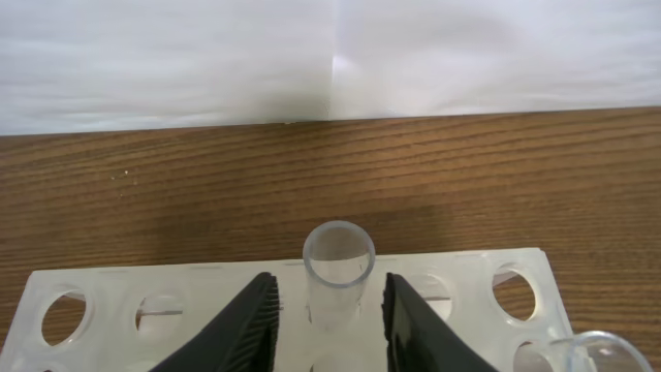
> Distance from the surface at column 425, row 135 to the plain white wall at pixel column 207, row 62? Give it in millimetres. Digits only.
161
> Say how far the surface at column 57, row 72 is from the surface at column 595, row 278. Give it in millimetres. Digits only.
359
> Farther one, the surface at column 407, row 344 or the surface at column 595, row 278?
surface at column 595, row 278
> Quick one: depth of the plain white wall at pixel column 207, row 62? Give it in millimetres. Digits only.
207
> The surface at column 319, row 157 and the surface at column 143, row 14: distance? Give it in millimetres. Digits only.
134
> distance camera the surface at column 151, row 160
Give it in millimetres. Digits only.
243
